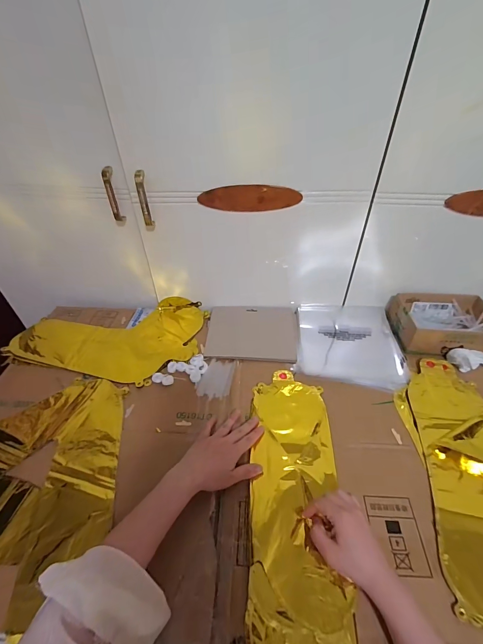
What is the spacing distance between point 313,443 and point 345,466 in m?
0.057

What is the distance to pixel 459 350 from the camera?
0.631 m

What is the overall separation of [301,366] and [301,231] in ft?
0.979

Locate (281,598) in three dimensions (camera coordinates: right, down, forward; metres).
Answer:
(0.048, 0.333, 0.367)

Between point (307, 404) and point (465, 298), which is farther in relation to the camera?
point (465, 298)

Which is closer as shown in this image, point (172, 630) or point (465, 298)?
point (172, 630)

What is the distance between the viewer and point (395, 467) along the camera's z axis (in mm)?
479

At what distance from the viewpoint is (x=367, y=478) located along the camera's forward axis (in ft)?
1.535

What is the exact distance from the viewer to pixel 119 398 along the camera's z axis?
569 mm

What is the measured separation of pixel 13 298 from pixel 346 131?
95.8 cm

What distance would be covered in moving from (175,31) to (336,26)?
29.6 cm

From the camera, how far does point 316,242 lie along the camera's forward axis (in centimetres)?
68.6

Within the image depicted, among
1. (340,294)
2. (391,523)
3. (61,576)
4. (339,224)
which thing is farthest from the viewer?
(340,294)

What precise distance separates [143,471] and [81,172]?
0.611 metres

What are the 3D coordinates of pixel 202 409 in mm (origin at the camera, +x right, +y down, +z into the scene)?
(-70, 160, 555)

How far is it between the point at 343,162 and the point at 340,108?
0.321 feet

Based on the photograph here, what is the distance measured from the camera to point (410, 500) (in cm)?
44.3

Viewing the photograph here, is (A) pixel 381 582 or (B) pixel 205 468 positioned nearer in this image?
(A) pixel 381 582

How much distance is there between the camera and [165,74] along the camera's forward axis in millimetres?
599

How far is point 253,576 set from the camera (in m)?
0.380

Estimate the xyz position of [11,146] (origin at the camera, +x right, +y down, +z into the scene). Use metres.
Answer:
(-0.485, -0.369, 0.639)

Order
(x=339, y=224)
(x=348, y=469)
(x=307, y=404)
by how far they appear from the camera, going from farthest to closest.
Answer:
(x=339, y=224) > (x=307, y=404) > (x=348, y=469)

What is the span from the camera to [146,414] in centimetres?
55.0
